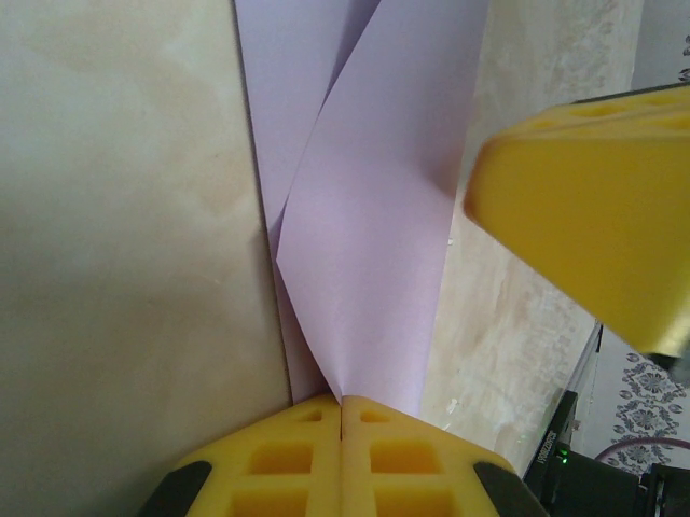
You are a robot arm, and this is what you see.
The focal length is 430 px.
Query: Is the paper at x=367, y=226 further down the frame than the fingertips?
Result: No.
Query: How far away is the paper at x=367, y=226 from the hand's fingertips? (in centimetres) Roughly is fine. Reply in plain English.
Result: Distance from the fingertips to the paper at x=367, y=226: 4cm.
